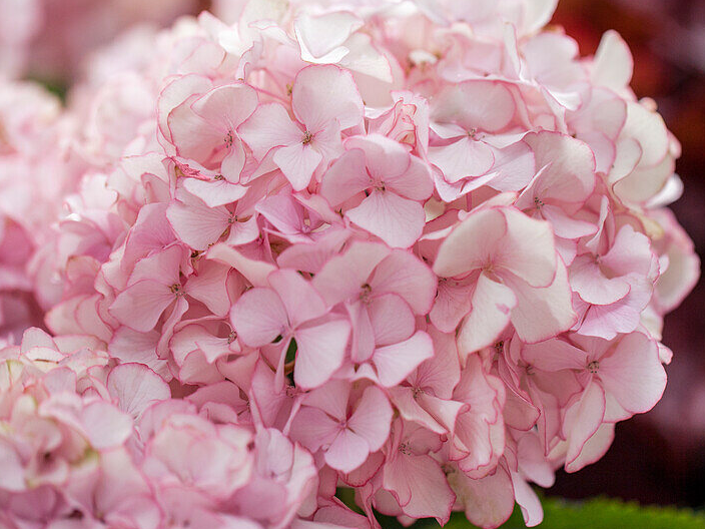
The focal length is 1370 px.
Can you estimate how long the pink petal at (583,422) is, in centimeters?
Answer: About 2.3 centimeters.
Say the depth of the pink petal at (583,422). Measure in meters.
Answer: About 0.353 meters.
